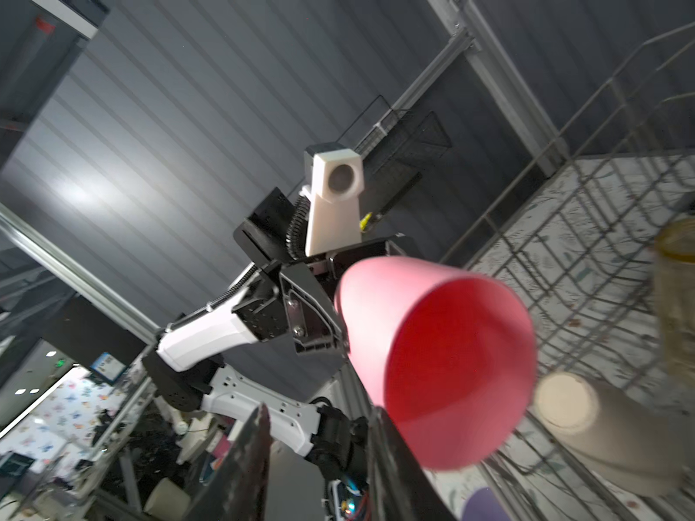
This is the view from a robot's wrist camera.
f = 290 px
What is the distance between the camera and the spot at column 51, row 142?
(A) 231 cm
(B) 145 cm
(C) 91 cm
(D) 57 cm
(D) 57 cm
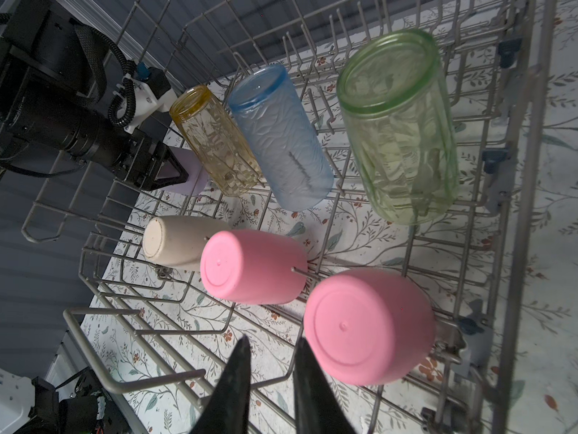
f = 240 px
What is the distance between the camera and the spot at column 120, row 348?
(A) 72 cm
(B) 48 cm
(B) 48 cm
